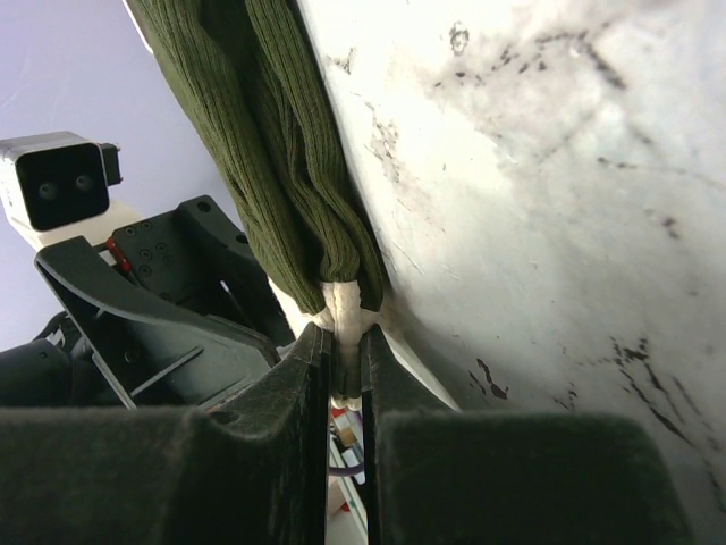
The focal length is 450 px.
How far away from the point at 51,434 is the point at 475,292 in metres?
0.067

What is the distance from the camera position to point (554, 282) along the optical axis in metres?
0.059

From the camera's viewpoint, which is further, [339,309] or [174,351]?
[174,351]

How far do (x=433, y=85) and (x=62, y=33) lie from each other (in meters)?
0.646

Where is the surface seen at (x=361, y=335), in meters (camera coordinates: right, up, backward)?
(-0.002, -0.018, -0.131)

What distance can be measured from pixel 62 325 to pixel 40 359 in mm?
47

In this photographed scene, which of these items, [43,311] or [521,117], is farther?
[43,311]

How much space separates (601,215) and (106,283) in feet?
0.652

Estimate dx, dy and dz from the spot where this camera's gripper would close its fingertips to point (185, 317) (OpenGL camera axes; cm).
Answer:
(-6.9, 0.2, -3.5)

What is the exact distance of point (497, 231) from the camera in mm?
66

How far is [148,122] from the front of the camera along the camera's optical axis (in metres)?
0.596

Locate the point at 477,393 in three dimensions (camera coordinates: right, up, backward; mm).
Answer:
(27, -29, -108)

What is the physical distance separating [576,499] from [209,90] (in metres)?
0.106

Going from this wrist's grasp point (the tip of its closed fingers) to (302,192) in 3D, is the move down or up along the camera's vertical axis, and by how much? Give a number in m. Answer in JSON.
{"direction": "up", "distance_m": 0.041}

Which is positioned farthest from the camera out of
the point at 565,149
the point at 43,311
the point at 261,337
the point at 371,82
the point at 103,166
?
the point at 43,311

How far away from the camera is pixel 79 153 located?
224 millimetres

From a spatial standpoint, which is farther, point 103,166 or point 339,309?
point 103,166

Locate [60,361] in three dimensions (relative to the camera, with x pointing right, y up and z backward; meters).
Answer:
(-0.181, -0.051, -0.260)

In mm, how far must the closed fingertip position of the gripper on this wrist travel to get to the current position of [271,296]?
84

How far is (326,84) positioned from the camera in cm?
10.0

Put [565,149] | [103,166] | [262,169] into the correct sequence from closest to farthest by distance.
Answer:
[565,149], [262,169], [103,166]

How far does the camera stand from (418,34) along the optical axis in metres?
0.060

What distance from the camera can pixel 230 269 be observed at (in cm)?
23.7

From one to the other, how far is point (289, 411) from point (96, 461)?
0.152ft

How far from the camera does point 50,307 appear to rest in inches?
25.04

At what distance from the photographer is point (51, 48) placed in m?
0.525

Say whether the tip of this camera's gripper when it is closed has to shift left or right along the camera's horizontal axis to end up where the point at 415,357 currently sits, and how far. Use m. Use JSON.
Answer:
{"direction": "right", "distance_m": 0.022}
